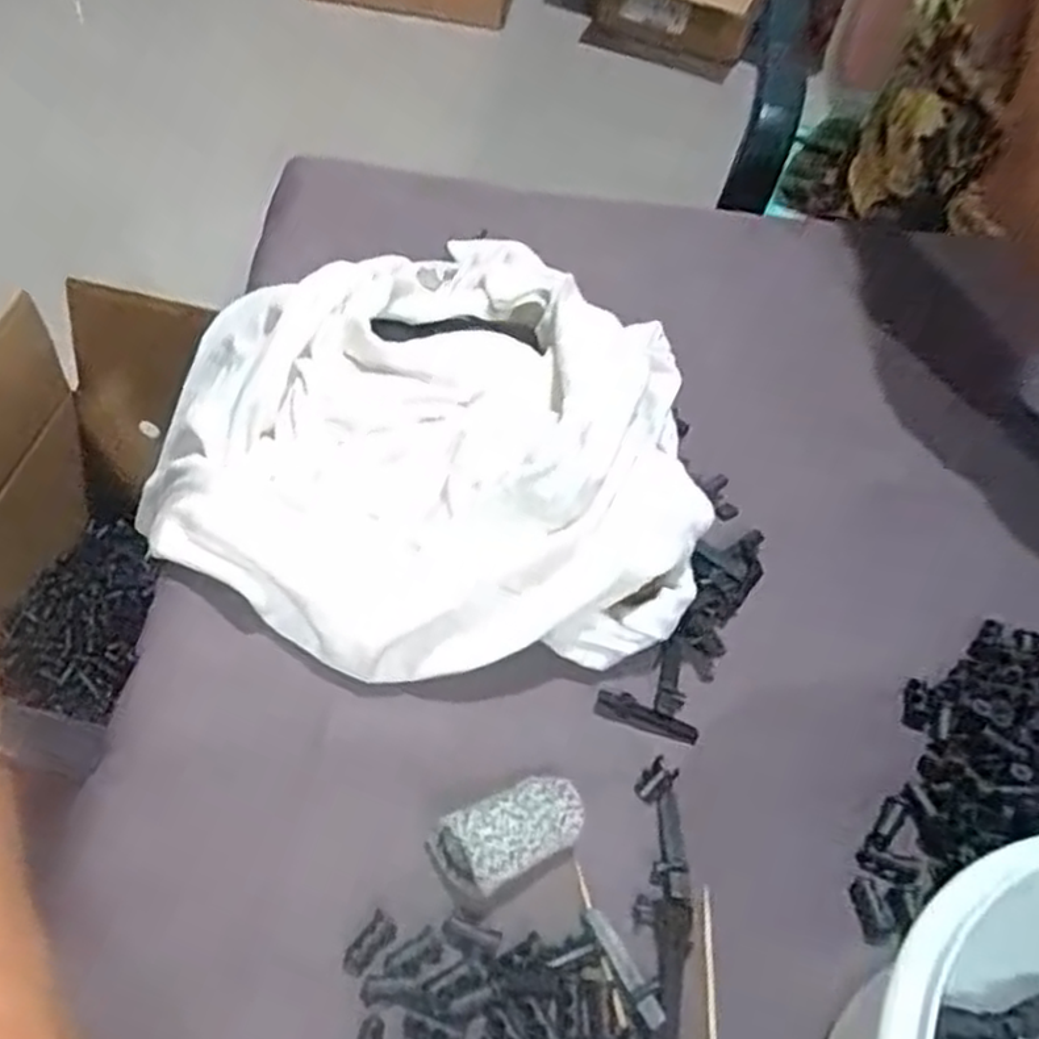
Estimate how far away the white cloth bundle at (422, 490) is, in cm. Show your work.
Opposite edges: (135, 515), (712, 512)
Real size ≈ 23.1 cm
Size in the image = sqrt((712 - 135)^2 + (515 - 512)^2) = 577 px
Focal length ≈ 910 px
Distance = focal length * real size / size in the image = 910 * 23.1 / 577 = 36.4 cm
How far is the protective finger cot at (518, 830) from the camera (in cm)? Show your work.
Opposite edges: (442, 869), (579, 794)
Real size ≈ 4.8 cm
Size in the image = sqrt((579 - 442)^2 + (869 - 794)^2) = 156 px
Distance = focal length * real size / size in the image = 910 * 4.8 / 156 = 28.0 cm
